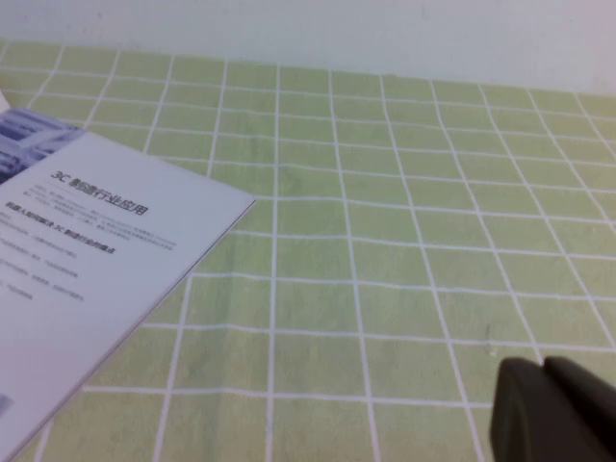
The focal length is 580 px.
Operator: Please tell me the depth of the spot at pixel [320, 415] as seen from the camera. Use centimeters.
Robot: Close to 26.7 cm.
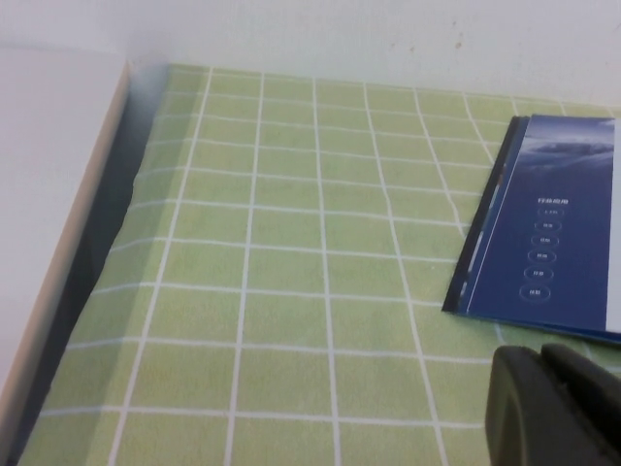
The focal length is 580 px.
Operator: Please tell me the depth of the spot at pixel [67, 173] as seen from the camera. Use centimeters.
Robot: Close to 41.1 cm.
